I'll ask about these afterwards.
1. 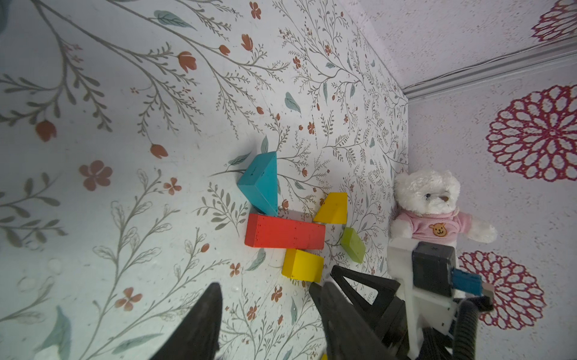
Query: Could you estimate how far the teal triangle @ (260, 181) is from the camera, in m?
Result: The distance between the lens and the teal triangle @ (260, 181) is 0.176 meters.
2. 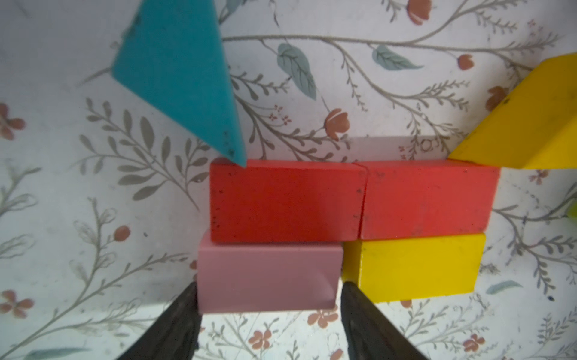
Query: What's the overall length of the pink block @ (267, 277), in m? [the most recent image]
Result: The longest side of the pink block @ (267, 277) is approximately 0.057 meters.
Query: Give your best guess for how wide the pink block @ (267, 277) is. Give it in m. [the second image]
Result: For the pink block @ (267, 277), the width is 0.028 meters.
